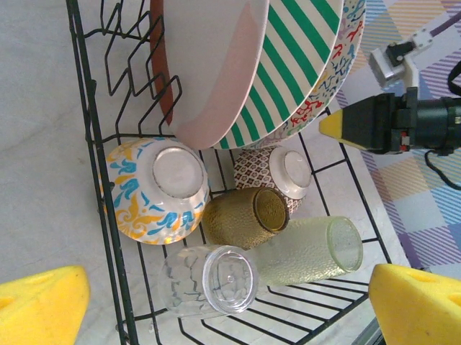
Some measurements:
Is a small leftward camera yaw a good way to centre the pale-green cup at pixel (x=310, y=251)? no
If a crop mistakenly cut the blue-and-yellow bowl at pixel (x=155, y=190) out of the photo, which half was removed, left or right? left
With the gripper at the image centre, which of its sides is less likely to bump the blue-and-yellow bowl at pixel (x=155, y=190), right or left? right
